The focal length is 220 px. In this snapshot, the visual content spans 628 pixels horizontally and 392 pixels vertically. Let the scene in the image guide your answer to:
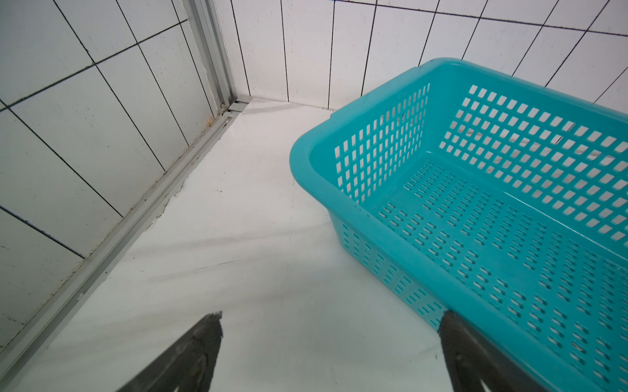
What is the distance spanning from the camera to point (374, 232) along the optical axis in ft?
0.35

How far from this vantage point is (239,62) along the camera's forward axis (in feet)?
1.26

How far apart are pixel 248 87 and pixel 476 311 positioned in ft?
1.47

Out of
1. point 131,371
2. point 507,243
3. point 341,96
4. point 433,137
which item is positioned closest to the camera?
point 131,371

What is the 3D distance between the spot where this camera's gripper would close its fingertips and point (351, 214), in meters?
0.05

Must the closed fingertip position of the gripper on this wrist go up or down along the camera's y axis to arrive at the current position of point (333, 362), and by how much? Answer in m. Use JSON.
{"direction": "down", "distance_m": 0.063}

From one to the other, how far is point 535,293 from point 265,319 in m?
0.24

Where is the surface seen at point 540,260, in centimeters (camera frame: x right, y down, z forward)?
(21.4, 5.9, 21.9)

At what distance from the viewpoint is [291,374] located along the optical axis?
0.511 ft

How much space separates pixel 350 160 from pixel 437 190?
0.463ft

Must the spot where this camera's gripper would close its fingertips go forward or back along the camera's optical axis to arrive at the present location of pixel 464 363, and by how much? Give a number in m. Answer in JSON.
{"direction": "back", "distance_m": 0.023}

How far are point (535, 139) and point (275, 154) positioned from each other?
0.30 meters

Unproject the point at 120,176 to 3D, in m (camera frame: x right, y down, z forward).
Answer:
(-0.250, -0.024, 0.270)

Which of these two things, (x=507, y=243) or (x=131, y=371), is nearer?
(x=131, y=371)

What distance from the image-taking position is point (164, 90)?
31.0 centimetres

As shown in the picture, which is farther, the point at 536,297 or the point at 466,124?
the point at 466,124

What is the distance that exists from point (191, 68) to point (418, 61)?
1.161 ft

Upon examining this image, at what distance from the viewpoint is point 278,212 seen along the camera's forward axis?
0.24m

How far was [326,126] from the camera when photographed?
16.2 centimetres

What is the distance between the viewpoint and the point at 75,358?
155 millimetres

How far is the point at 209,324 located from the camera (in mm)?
90

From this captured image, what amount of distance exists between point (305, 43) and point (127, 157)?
290 mm

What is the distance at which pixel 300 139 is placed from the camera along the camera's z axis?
15.1 centimetres

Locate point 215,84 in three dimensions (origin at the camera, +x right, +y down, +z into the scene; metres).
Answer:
(-0.195, -0.189, 0.394)

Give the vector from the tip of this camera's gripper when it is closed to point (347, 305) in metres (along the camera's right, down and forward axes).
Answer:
(0.019, 0.035, 0.090)

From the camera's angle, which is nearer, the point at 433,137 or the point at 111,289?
the point at 111,289

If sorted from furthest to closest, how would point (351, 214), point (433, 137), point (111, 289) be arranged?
point (433, 137), point (111, 289), point (351, 214)
